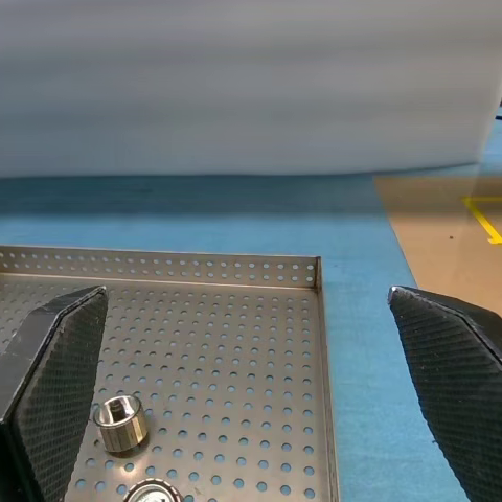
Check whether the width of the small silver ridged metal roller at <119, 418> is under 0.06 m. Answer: Yes.
